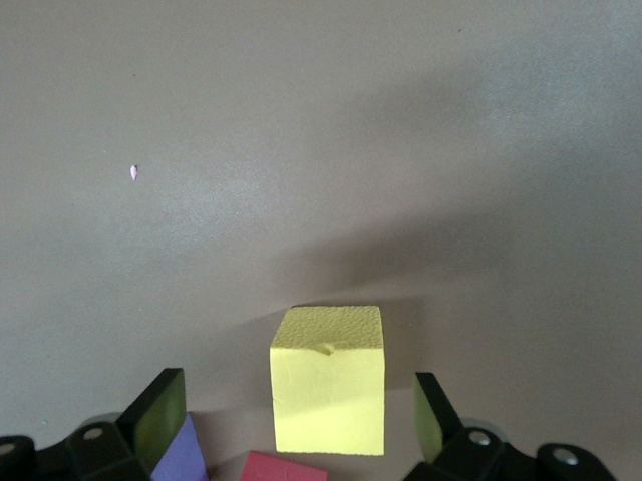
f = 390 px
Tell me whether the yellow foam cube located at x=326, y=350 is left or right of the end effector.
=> right
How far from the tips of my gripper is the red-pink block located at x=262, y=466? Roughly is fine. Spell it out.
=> one hundred forty-nine millimetres
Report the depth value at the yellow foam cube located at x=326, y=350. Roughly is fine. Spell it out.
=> two hundred millimetres
